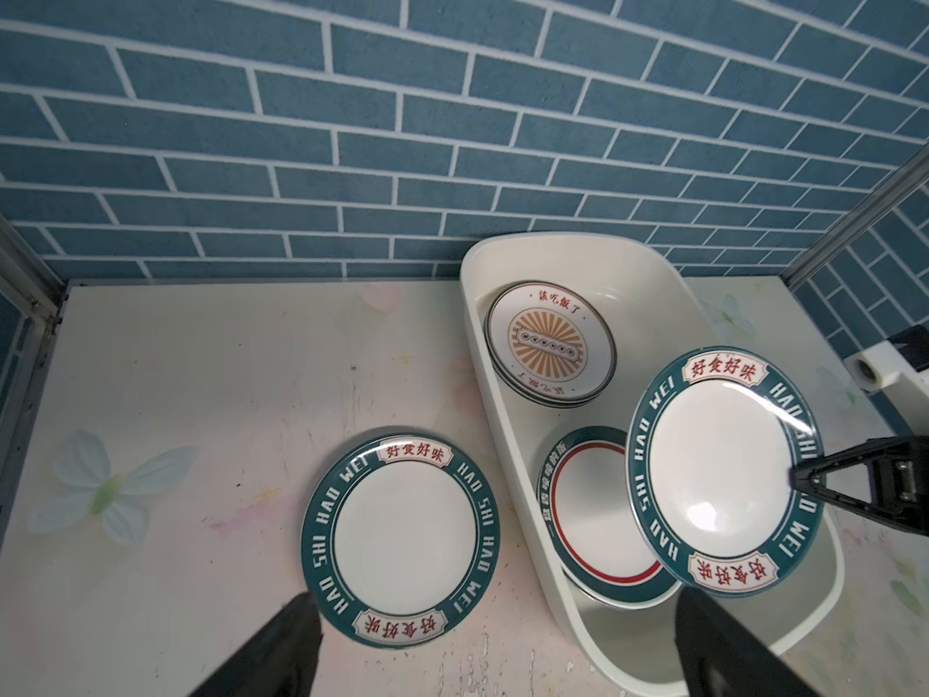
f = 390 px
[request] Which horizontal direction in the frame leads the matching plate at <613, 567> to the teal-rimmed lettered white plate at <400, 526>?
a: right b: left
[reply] b
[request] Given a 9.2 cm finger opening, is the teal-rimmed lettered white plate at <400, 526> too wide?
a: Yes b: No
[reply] a
